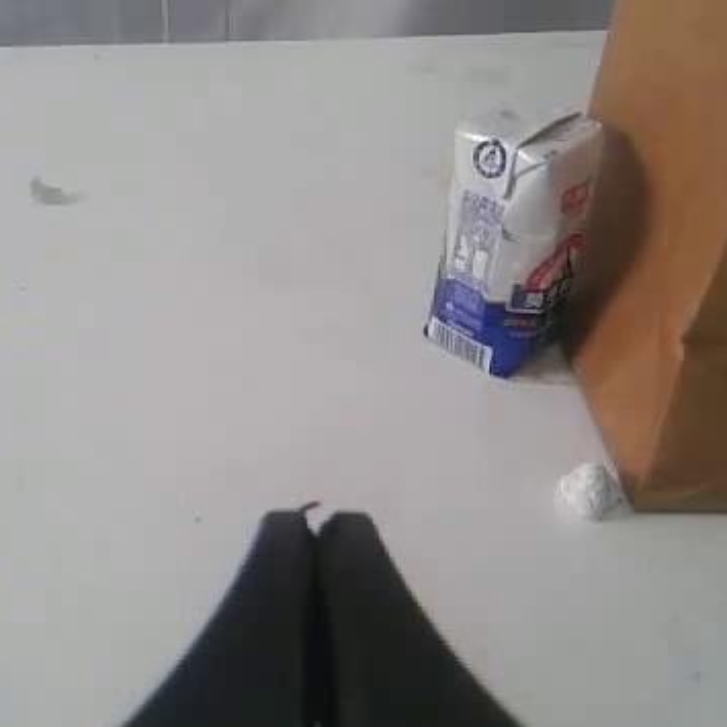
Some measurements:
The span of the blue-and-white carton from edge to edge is 5.1 cm.
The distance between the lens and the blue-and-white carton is 34.8 cm.
